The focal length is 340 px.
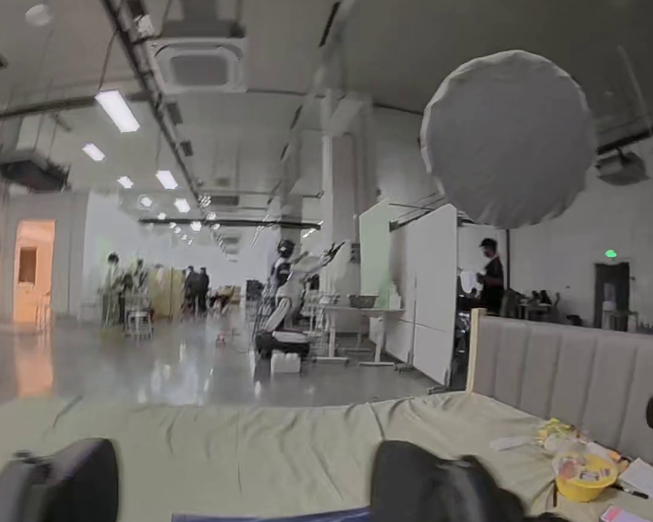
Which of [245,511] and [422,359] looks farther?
[422,359]

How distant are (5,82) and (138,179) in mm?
4006

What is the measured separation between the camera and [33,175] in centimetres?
494.5

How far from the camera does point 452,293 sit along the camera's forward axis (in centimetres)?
309.1

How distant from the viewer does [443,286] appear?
3.289 m

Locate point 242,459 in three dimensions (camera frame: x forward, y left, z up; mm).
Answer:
(765, 200, -519)

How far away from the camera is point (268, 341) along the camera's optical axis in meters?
4.177

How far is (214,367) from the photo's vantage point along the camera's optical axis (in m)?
3.725

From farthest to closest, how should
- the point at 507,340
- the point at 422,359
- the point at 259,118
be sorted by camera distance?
the point at 259,118, the point at 422,359, the point at 507,340

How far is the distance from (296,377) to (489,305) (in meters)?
2.657

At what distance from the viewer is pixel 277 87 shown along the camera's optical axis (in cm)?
656.3

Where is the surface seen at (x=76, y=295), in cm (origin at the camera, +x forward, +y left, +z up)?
(564.4, 508.4, -63.1)

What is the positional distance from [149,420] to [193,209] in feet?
24.150

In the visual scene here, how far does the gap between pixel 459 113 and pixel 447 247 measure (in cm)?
202.2

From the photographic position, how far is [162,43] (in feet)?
8.695

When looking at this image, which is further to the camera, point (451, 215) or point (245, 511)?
point (451, 215)

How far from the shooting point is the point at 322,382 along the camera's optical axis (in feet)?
11.000

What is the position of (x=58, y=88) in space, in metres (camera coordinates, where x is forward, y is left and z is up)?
(4.841, 5.134, 3.756)

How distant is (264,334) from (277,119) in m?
5.474

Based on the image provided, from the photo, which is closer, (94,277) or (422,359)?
(422,359)

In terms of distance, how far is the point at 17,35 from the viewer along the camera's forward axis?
3.276 meters

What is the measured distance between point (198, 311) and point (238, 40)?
565.0 cm

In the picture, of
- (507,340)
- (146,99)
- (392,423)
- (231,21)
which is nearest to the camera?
(392,423)
